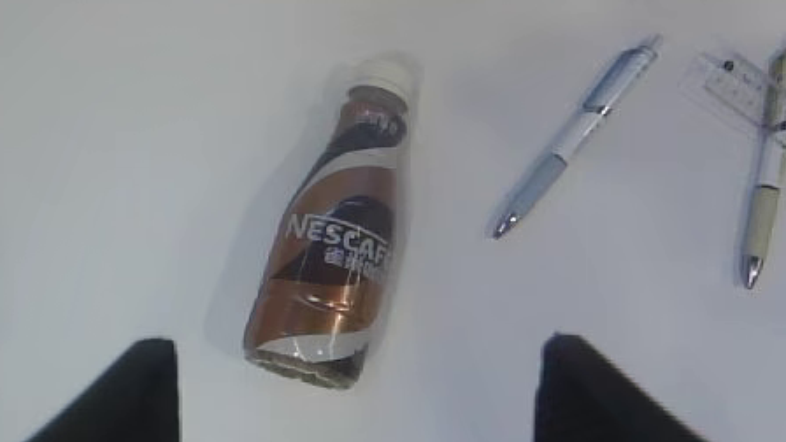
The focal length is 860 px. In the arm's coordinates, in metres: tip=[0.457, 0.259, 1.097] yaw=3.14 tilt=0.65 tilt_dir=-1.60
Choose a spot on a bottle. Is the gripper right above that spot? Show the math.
Bottle: pixel (314, 323)
Spot straight below the gripper: (333, 414)
Gap right in the image ≈ -0.010 m
Gap up in the image ≈ 0.038 m
Image right, in the arm's axes = (cos(yaw), sin(yaw)) = (cos(3.14), sin(3.14)) = (-1.000, 0.002)
Image up, in the arm's axes = (-sin(yaw), cos(yaw)) = (-0.002, -1.000)
Move = gap right * image right + gap up * image up = -0.010 * (-1.000, 0.002) + 0.038 * (-0.002, -1.000) = (0.010, -0.038) m
Goal = tip + move = (0.457, 0.259) + (0.010, -0.038) = (0.467, 0.221) m
Distance to move = sqrt(0.010^2 + (-0.038)^2) = 0.039 m
Lined up (within 0.02 m)? 0.039 >= 0.02, so no
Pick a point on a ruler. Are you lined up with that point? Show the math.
Ruler: pixel (728, 81)
Spot straight below the gripper: (333, 414)
Gap right in the image ≈ 0.216 m
Gap up in the image ≈ 0.178 m
Image right, in the arm's axes = (cos(yaw), sin(yaw)) = (cos(3.14), sin(3.14)) = (-1.000, 0.002)
Image up, in the arm's axes = (-sin(yaw), cos(yaw)) = (-0.002, -1.000)
Move = gap right * image right + gap up * image up = 0.216 * (-1.000, 0.002) + 0.178 * (-0.002, -1.000) = (-0.216, -0.178) m
Goal = tip + move = (0.457, 0.259) + (-0.216, -0.178) = (0.241, 0.081) m
Distance to move = sqrt((-0.216)^2 + (-0.178)^2) = 0.280 m
Lined up (within 0.02 m)? 0.280 >= 0.02, so no
